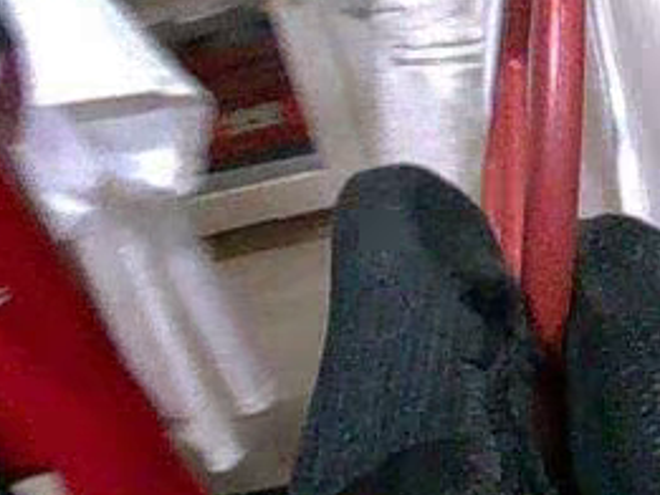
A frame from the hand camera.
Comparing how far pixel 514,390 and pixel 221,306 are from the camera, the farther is pixel 221,306.
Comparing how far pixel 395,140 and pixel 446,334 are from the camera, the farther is pixel 395,140.
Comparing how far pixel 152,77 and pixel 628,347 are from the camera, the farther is pixel 152,77.
